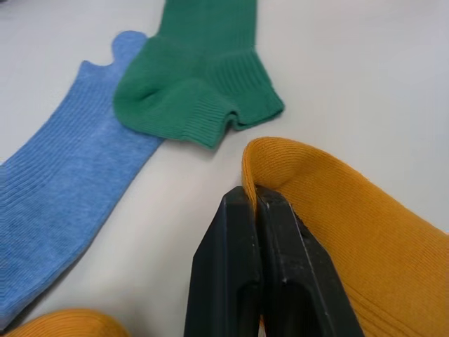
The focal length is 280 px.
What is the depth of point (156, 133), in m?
0.15
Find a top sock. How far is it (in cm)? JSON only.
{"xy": [197, 78], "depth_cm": 16.1}
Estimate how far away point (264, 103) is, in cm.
15.6
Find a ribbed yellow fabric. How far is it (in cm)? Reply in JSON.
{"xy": [389, 254], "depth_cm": 9.4}
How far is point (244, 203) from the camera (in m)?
0.07
